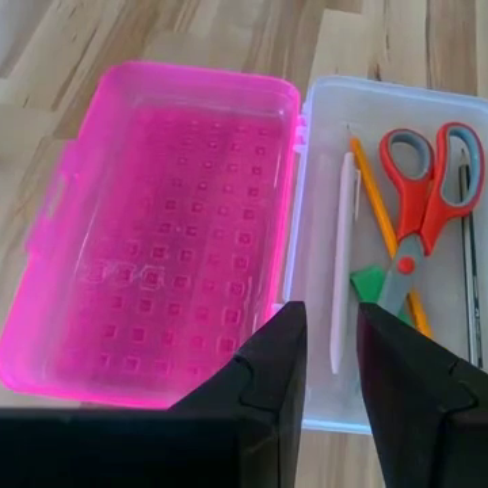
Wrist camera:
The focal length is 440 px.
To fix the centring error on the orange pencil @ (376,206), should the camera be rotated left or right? right
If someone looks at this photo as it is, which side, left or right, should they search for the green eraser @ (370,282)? right
